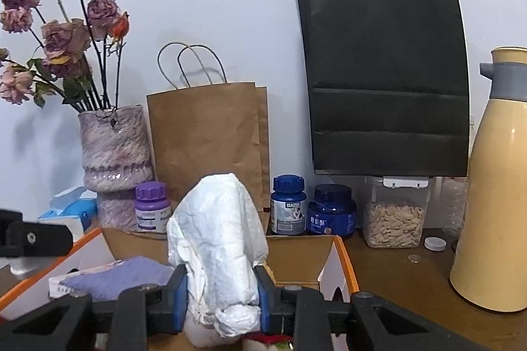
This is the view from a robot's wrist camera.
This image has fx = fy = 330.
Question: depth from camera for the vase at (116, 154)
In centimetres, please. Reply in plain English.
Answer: The camera is separated from the vase at (116, 154) by 53.7 cm.

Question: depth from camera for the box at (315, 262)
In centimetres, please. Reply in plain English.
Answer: The camera is separated from the box at (315, 262) by 39.2 cm.

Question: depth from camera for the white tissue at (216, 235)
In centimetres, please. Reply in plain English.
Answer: The camera is separated from the white tissue at (216, 235) by 13.0 cm.

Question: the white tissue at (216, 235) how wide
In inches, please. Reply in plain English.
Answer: To fit around the white tissue at (216, 235), the fingers should spread 1.5 in.

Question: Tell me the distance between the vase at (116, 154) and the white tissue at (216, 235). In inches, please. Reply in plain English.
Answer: Straight-line distance, the vase at (116, 154) to the white tissue at (216, 235): 17.8 in.

